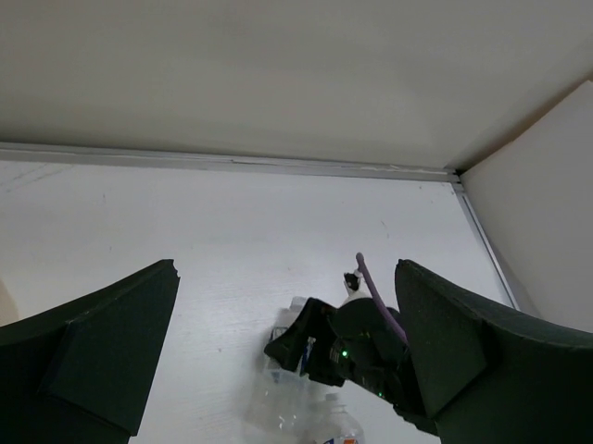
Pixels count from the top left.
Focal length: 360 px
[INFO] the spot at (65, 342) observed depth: 7.9 centimetres
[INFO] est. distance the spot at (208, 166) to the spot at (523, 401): 68.2 centimetres
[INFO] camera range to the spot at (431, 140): 84.4 centimetres
